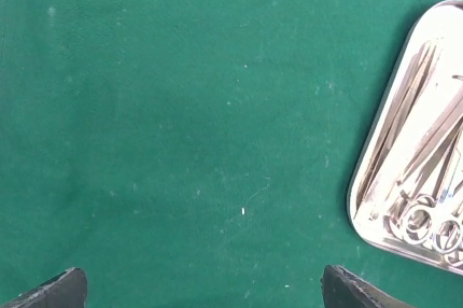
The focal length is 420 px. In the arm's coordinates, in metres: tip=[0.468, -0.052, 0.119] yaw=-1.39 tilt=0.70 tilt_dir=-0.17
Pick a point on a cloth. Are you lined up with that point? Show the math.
Cloth: at (185, 91)
Where the gripper would land if lowered straight down: (163, 212)
Offset right in the picture ~ 0.014 m
Offset up in the picture ~ 0.069 m
Picture right, in the arm's axes = (cos(yaw), sin(yaw)) = (cos(-1.39), sin(-1.39)) = (0.180, -0.984)
Picture up, in the arm's axes = (-sin(yaw), cos(yaw)) = (0.984, 0.180)
Move = offset right * picture right + offset up * picture up = 0.014 * (0.180, -0.984) + 0.069 * (0.984, 0.180) = (0.070, -0.001) m
Target = tip + move = (0.468, -0.052) + (0.070, -0.001) = (0.538, -0.053) m
Length of the move = sqrt(0.070**2 + (-0.001)**2) = 0.070 m
Lined up (within 0.02 m)? 0.070 >= 0.02, so no
